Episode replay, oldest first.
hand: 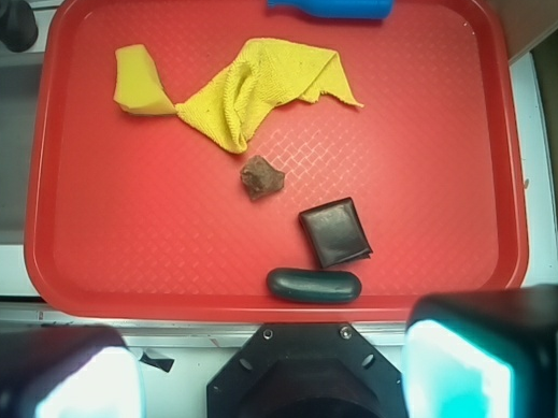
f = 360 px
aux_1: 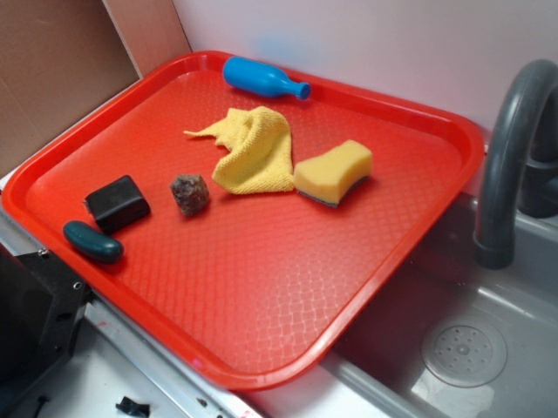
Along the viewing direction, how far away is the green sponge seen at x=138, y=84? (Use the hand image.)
Around 0.328 meters

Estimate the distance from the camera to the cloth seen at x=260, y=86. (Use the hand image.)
Around 0.334 meters

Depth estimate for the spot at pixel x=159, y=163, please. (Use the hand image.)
Around 0.335 meters

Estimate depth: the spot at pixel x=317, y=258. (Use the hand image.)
Around 0.313 meters

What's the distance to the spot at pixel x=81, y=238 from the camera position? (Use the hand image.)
Around 0.327 meters

